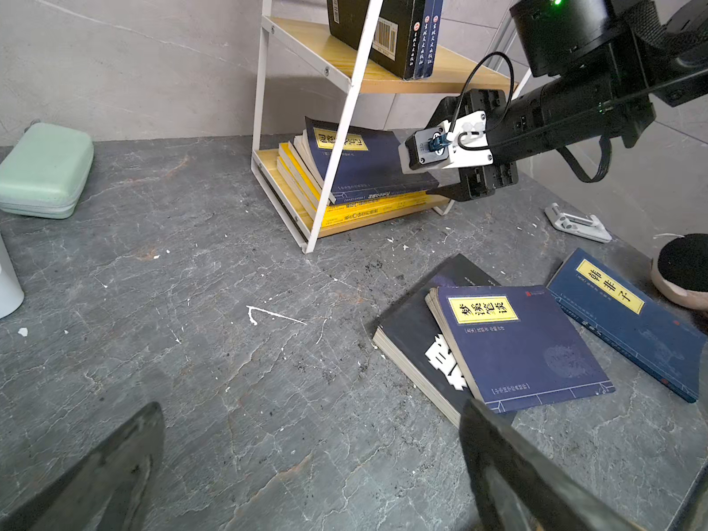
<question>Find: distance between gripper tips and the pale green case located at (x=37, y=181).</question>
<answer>41.8 centimeters.</answer>
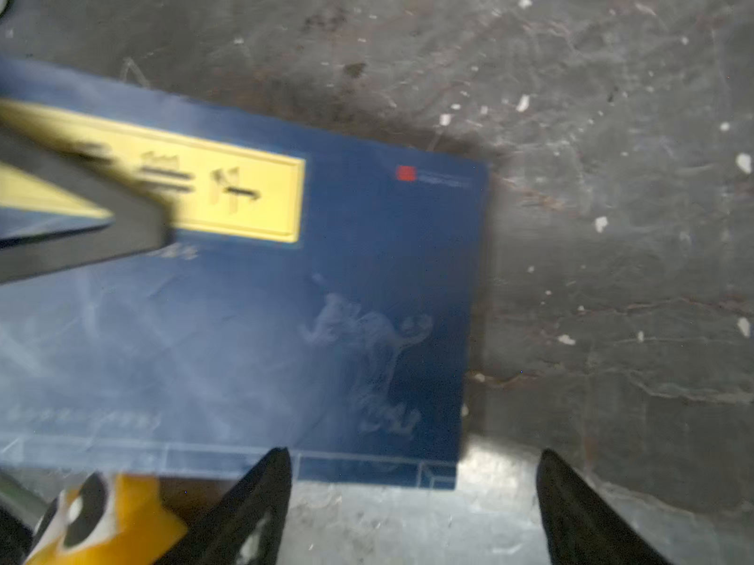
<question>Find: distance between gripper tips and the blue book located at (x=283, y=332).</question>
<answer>6.8 centimeters.</answer>
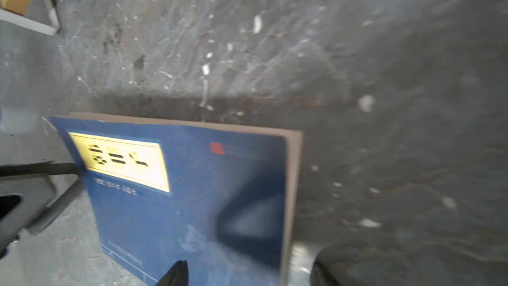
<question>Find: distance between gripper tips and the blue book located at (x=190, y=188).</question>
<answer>5.0 centimeters.</answer>
